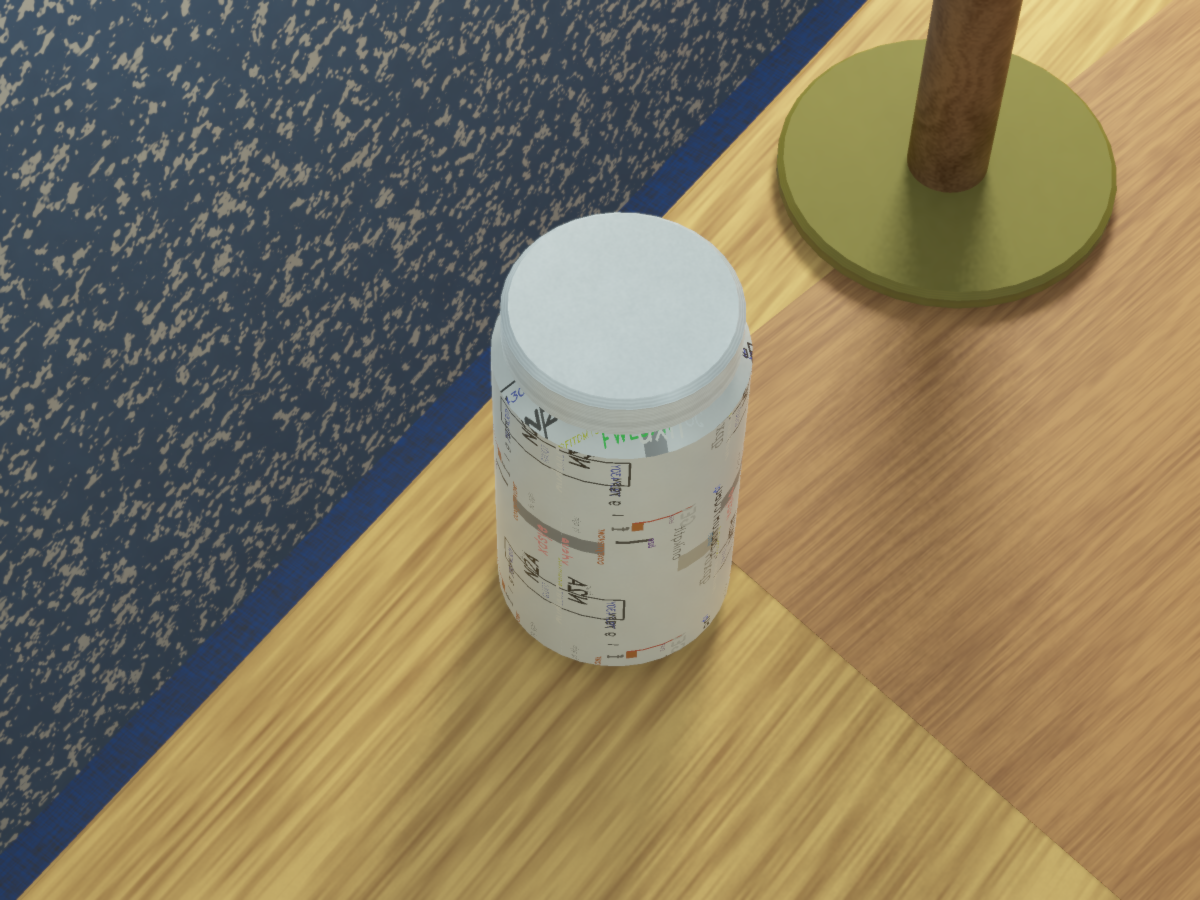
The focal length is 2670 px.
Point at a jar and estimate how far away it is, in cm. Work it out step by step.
Location: (618, 436)
Opposite edges: (494, 439), (743, 439)
Apparent size = 743 - 494 = 249 px
Actual size ≈ 6.6 cm
Depth = focal length × actual size / apparent size = 2670 × 6.6 / 249 = 70.8 cm
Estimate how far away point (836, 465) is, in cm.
81.6
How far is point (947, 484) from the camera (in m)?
0.812
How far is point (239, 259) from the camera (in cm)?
128.9
